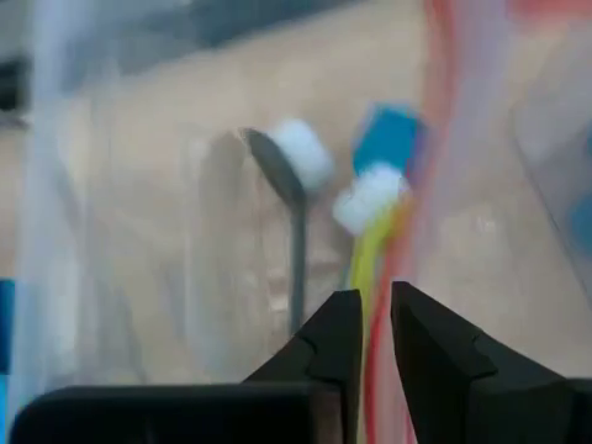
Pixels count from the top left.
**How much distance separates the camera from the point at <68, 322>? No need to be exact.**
22 cm

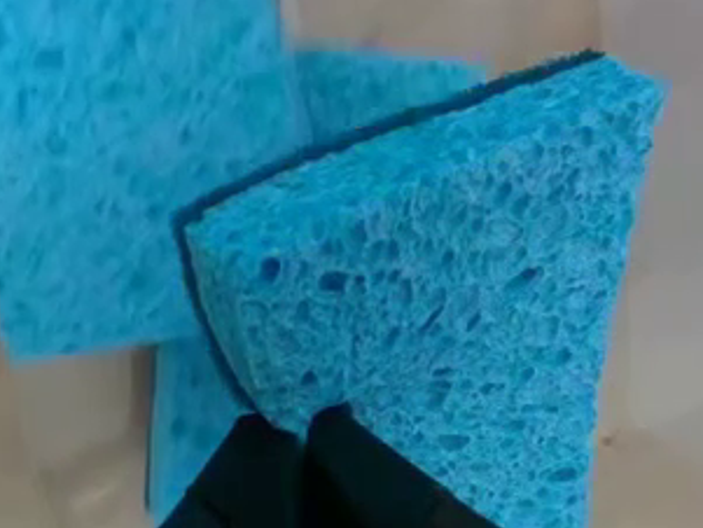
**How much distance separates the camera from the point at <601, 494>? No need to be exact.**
25 cm

